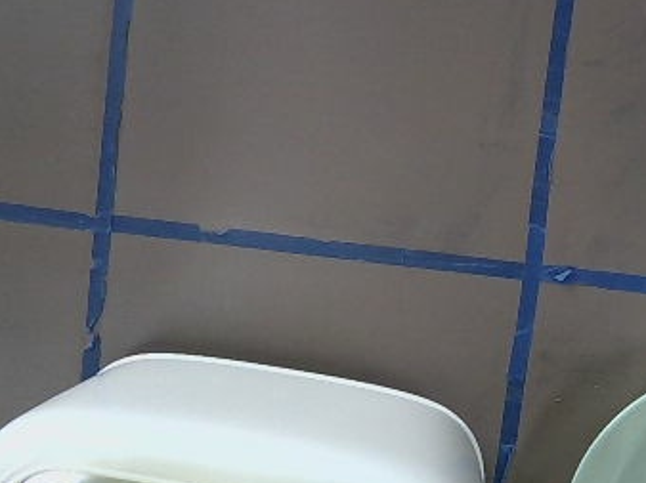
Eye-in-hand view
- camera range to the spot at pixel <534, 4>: 48.9 centimeters
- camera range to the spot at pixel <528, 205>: 49.5 centimeters
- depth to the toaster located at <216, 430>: 37.6 centimeters
